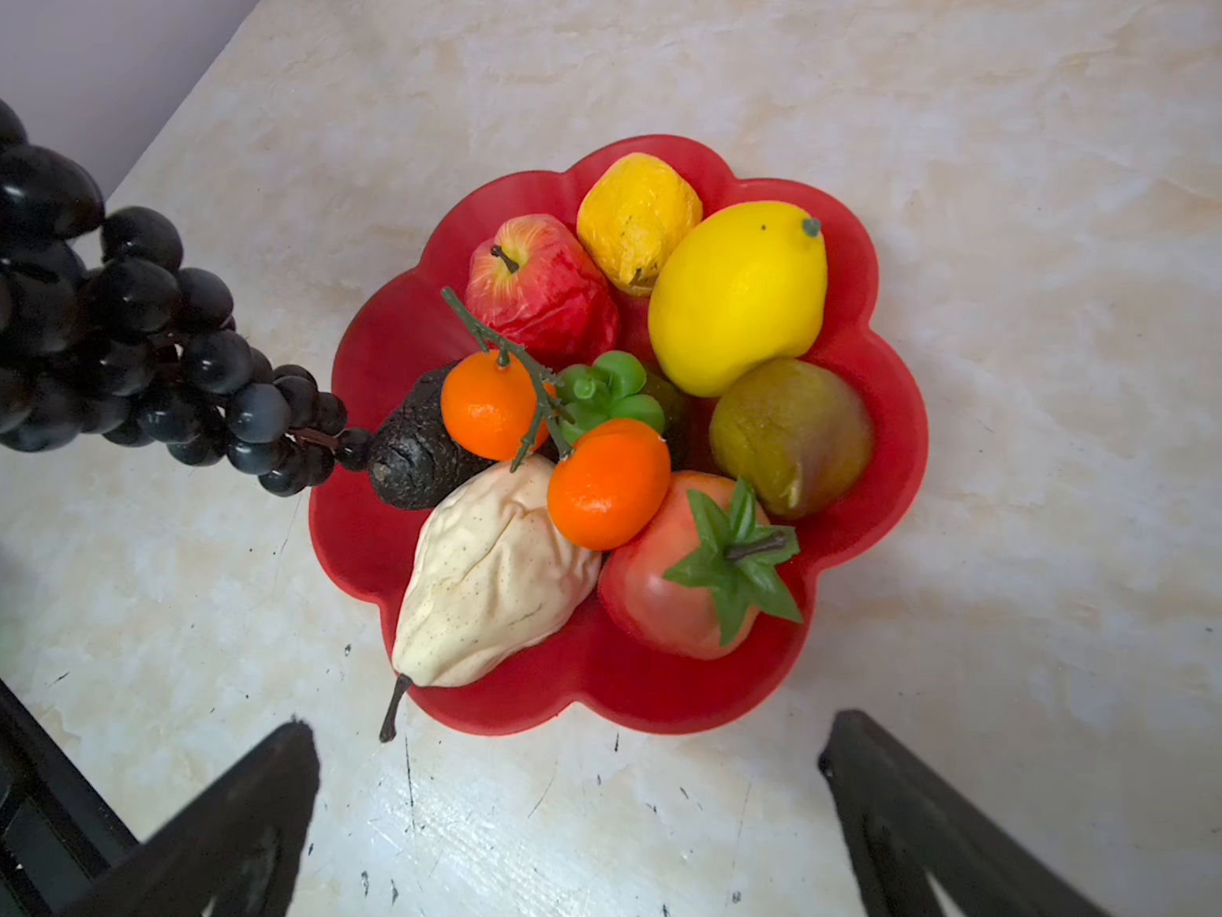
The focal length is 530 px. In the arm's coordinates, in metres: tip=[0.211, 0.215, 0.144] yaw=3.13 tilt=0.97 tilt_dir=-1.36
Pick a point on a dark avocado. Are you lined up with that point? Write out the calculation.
Dark avocado: at (412, 467)
Going straight down, the gripper lands at: (679, 742)
Offset right in the picture ≈ -0.089 m
Offset up in the picture ≈ 0.091 m
Picture right, in the arm's axes = (cos(yaw), sin(yaw)) = (cos(3.13), sin(3.13)) = (-1.000, 0.012)
Picture up, in the arm's axes = (-sin(yaw), cos(yaw)) = (-0.012, -1.000)
Move = offset right × picture right + offset up × picture up = -0.089 × (-1.000, 0.012) + 0.091 × (-0.012, -1.000) = (0.088, -0.092) m
Goal = tip + move = (0.211, 0.215) + (0.088, -0.092) = (0.299, 0.123) m
Distance to move = √(0.088² + (-0.092)²) = 0.127 m
Lined up (within 0.02 m)? 0.127 ≥ 0.02, so no
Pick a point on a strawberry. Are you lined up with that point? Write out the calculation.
Strawberry: at (679, 582)
Going straight down, the gripper lands at: (679, 742)
Offset right in the picture ≈ 0.014 m
Offset up in the picture ≈ 0.040 m
Picture right, in the arm's axes = (cos(yaw), sin(yaw)) = (cos(3.13), sin(3.13)) = (-1.000, 0.012)
Picture up, in the arm's axes = (-sin(yaw), cos(yaw)) = (-0.012, -1.000)
Move = offset right × picture right + offset up × picture up = 0.014 × (-1.000, 0.012) + 0.040 × (-0.012, -1.000) = (-0.014, -0.040) m
Goal = tip + move = (0.211, 0.215) + (-0.014, -0.040) = (0.197, 0.175) m
Distance to move = √((-0.014)² + (-0.040)²) = 0.042 m
Lined up (within 0.02 m)? 0.042 ≥ 0.02, so no
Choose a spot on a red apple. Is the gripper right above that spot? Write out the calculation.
Red apple: at (539, 278)
Going straight down, the gripper lands at: (679, 742)
Offset right in the picture ≈ -0.035 m
Offset up in the picture ≈ 0.164 m
Picture right, in the arm's axes = (cos(yaw), sin(yaw)) = (cos(3.13), sin(3.13)) = (-1.000, 0.012)
Picture up, in the arm's axes = (-sin(yaw), cos(yaw)) = (-0.012, -1.000)
Move = offset right × picture right + offset up × picture up = -0.035 × (-1.000, 0.012) + 0.164 × (-0.012, -1.000) = (0.033, -0.164) m
Goal = tip + move = (0.211, 0.215) + (0.033, -0.164) = (0.244, 0.051) m
Distance to move = √(0.033² + (-0.164)²) = 0.167 m
Lined up (within 0.02 m)? 0.167 ≥ 0.02, so no
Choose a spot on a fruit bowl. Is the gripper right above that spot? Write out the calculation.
Fruit bowl: at (896, 450)
Going straight down, the gripper lands at: (679, 742)
Offset right in the picture ≈ 0.088 m
Offset up in the picture ≈ 0.083 m
Picture right, in the arm's axes = (cos(yaw), sin(yaw)) = (cos(3.13), sin(3.13)) = (-1.000, 0.012)
Picture up, in the arm's axes = (-sin(yaw), cos(yaw)) = (-0.012, -1.000)
Move = offset right × picture right + offset up × picture up = 0.088 × (-1.000, 0.012) + 0.083 × (-0.012, -1.000) = (-0.089, -0.082) m
Goal = tip + move = (0.211, 0.215) + (-0.089, -0.082) = (0.122, 0.133) m
Distance to move = √((-0.089)² + (-0.082)²) = 0.121 m
Lined up (within 0.02 m)? 0.121 ≥ 0.02, so no
